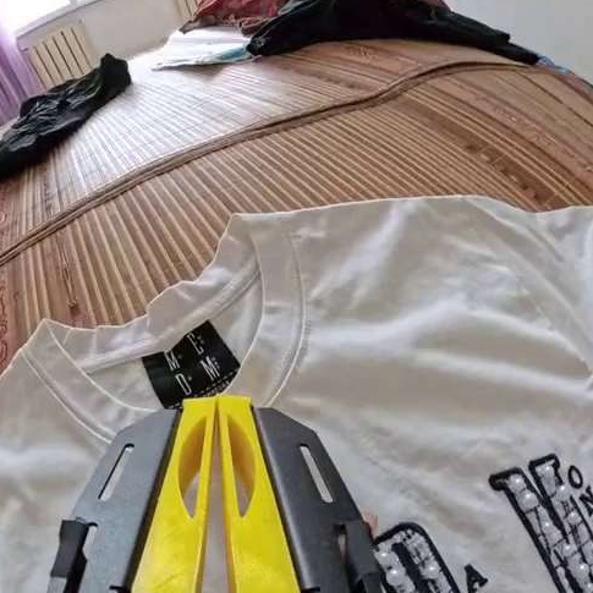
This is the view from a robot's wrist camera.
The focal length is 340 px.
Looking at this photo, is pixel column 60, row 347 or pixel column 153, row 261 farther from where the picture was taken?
Pixel column 153, row 261.

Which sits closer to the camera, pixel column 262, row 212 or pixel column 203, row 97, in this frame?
Pixel column 262, row 212.

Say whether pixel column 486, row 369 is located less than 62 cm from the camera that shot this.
Yes.

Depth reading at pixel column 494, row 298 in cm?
37.8 cm.

